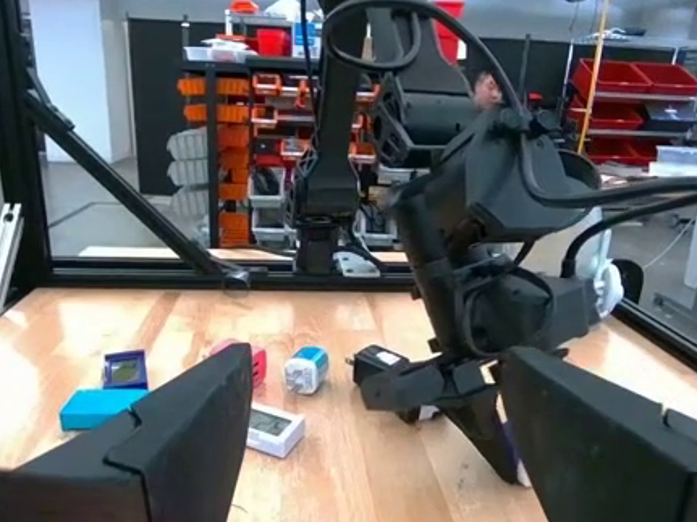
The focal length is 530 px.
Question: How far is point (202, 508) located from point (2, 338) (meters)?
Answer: 0.540 m

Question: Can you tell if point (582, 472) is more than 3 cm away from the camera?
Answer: Yes

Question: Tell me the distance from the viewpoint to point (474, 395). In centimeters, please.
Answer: 35.0 cm

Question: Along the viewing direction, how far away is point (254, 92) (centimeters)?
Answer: 231.6 cm

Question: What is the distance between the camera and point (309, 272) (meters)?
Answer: 0.688 m

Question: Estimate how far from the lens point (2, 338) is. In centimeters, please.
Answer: 50.2 cm

